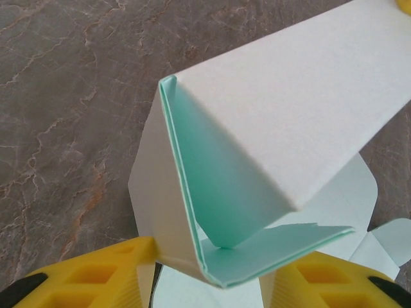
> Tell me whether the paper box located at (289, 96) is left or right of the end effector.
Right.
